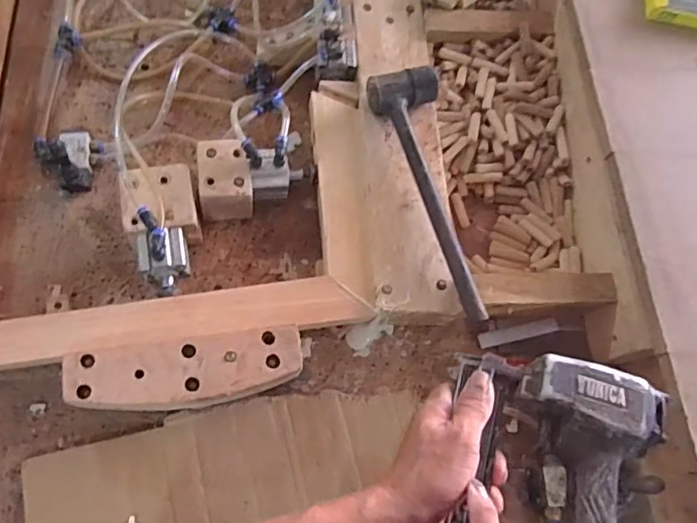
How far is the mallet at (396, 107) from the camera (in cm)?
65.8
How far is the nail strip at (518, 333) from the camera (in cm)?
69.5
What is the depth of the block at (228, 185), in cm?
69.3
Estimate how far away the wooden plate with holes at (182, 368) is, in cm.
58.3
